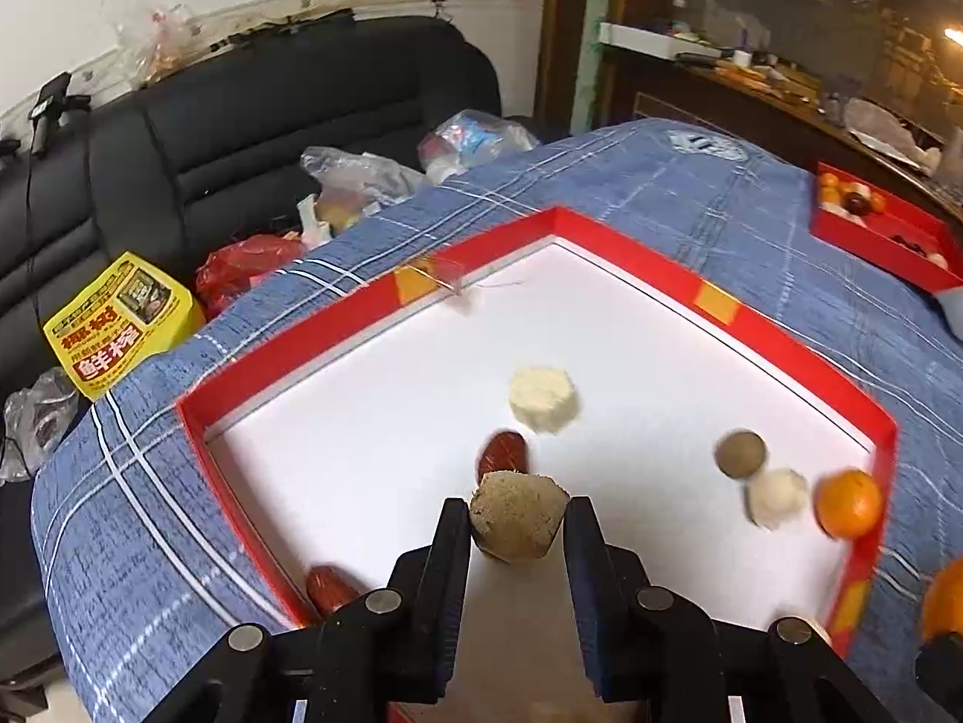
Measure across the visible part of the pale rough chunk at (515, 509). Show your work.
Real size ≈ 2.4 cm
Edges: (501, 559), (527, 474)
Size in pixels = √((527 − 501)² + (559 − 474)²) = 89 px
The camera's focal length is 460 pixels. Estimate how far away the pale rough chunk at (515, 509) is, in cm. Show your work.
Distance from the camera = focal length × real size ÷ size in pixels = 460 × 2.4 ÷ 89 = 12.4 cm
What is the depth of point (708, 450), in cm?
20.0
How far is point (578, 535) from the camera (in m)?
0.102
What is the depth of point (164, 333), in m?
0.494
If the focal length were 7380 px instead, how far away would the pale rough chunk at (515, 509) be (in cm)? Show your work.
Distance from the camera = focal length × real size ÷ size in pixels = 7380 × 2.4 ÷ 89 = 199.0 cm
